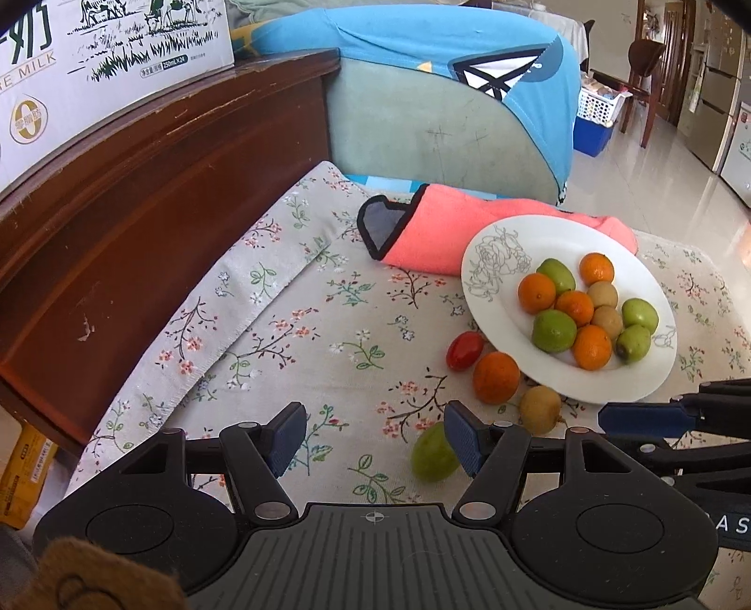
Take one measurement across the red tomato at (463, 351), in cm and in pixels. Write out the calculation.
Actual size: about 3.1 cm
Endpoints: (448, 367), (481, 335)
Size in the image = sqrt((481 - 448)^2 + (367 - 335)^2) = 46 px
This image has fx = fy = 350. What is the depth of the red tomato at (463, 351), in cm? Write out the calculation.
Distance = focal length * actual size / size in the image = 350 * 3.1 / 46 = 23.6 cm
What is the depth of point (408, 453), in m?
0.195
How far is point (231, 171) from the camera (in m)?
0.261
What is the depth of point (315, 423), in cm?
20.9
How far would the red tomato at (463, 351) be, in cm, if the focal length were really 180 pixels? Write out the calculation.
Distance = focal length * actual size / size in the image = 180 * 3.1 / 46 = 12.1 cm
